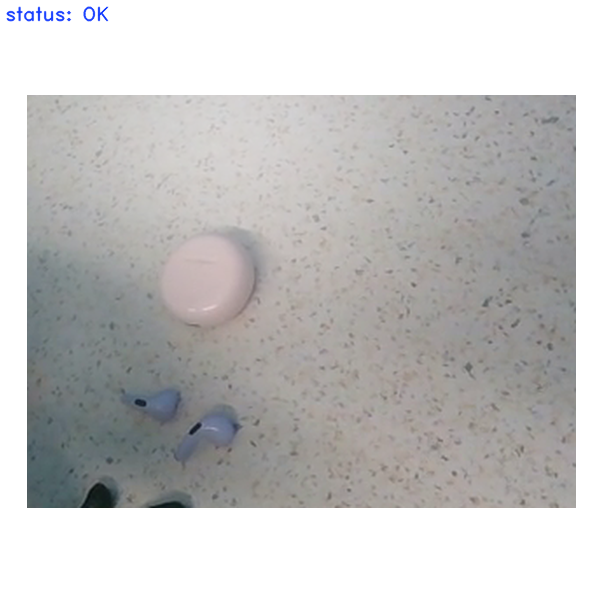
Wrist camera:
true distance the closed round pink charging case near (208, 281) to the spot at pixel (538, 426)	16.7cm
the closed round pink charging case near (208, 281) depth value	33.9cm
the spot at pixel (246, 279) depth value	33.9cm
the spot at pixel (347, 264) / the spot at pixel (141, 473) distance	14.5cm
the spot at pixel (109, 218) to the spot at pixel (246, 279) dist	11.1cm
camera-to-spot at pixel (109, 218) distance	40.2cm
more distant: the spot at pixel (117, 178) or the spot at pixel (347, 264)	the spot at pixel (117, 178)
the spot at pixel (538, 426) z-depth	28.3cm
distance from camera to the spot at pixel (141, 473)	32.9cm
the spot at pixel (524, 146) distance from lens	33.9cm
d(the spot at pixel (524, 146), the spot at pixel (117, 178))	22.8cm
